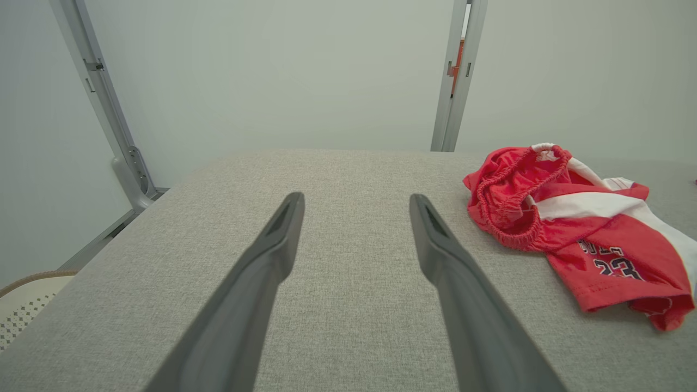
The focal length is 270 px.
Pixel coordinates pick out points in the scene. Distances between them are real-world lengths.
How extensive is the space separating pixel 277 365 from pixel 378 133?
69.6 centimetres

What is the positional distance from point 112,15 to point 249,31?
15.15 inches

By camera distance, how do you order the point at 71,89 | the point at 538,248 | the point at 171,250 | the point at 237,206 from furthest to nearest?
1. the point at 71,89
2. the point at 237,206
3. the point at 171,250
4. the point at 538,248

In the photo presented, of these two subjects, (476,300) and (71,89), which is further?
(71,89)

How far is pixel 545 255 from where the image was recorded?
26.6cm

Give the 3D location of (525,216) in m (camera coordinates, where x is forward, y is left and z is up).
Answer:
(0.267, -0.181, -0.030)

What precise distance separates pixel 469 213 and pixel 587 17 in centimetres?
69.9

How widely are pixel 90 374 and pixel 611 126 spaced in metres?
1.159

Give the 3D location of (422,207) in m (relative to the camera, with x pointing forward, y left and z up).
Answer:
(0.095, -0.027, -0.007)

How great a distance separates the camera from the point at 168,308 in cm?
22.6

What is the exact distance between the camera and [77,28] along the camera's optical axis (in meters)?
0.650

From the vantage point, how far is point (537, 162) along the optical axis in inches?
11.26

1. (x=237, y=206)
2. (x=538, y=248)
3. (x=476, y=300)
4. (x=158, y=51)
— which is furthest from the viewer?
(x=158, y=51)

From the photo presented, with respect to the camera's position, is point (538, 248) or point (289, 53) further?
point (289, 53)

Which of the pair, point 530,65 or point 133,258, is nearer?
point 133,258

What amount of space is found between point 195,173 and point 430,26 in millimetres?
640

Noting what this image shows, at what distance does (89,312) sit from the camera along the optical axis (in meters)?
0.225

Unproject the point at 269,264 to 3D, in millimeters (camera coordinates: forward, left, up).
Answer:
(75, 22, -22)

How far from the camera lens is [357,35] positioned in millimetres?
679

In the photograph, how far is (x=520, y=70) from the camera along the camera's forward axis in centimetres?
69.3

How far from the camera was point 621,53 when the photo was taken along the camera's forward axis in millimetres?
649

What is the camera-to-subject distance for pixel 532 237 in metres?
0.256

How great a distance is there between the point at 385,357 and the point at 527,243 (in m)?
0.176
